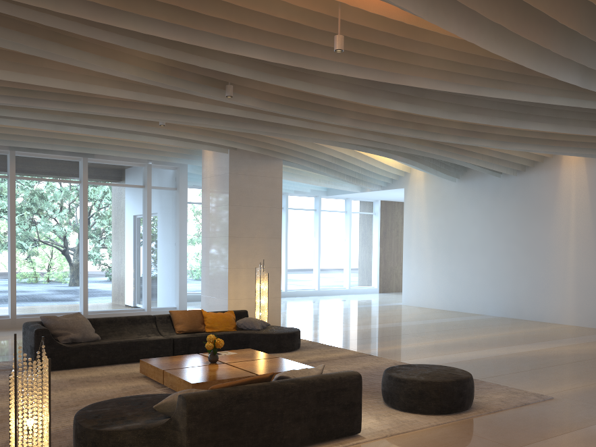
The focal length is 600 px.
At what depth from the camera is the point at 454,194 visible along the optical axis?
16.3m

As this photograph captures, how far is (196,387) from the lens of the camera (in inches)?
247

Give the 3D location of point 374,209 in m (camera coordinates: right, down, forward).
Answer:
(2.91, -0.52, 22.65)

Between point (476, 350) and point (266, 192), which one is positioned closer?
point (476, 350)

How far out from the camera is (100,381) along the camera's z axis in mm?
7233

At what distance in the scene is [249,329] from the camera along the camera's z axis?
31.9ft

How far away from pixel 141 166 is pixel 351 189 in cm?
761

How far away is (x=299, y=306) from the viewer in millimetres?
17070

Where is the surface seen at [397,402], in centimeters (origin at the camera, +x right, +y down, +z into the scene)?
(102, 182, 598)

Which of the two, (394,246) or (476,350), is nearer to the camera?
(476,350)

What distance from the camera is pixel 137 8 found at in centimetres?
512

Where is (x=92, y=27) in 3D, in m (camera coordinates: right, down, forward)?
(-1.81, -1.72, 5.48)

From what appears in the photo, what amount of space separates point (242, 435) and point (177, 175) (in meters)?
10.3

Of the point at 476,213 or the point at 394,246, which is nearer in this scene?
the point at 476,213

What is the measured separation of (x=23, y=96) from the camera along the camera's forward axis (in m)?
8.03

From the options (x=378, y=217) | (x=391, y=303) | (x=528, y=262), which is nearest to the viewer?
(x=528, y=262)

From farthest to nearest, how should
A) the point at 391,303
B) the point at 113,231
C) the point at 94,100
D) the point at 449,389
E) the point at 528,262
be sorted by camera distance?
the point at 391,303
the point at 528,262
the point at 113,231
the point at 94,100
the point at 449,389

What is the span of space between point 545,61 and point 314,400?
4177mm

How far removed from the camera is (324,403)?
16.2ft

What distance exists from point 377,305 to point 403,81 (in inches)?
454

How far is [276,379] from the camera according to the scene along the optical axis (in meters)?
5.01

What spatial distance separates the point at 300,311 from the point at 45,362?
41.0 ft

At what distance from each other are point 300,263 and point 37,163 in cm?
1014
